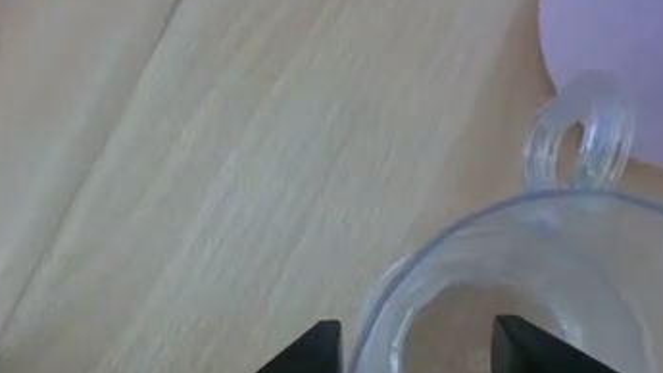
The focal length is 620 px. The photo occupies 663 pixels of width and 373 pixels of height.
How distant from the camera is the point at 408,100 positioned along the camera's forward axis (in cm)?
34.0

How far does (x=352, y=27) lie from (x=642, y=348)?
9.13 inches

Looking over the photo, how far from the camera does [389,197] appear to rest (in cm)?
33.3

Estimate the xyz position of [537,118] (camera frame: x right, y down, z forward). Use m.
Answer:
(0.111, -0.036, 0.334)

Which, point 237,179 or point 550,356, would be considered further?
point 237,179

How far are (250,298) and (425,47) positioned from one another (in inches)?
6.50

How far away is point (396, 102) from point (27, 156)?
0.656 feet

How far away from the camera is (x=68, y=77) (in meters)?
0.346

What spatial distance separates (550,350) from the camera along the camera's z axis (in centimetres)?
8.6

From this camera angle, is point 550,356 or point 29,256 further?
point 29,256

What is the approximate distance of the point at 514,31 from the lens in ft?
1.124

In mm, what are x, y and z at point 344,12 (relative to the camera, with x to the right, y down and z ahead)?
(8, -94, 348)

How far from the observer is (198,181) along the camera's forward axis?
338mm

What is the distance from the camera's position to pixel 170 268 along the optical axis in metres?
0.332

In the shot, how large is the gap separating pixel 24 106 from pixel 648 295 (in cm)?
34.9

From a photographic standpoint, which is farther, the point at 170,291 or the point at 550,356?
the point at 170,291

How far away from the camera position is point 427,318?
0.312 meters
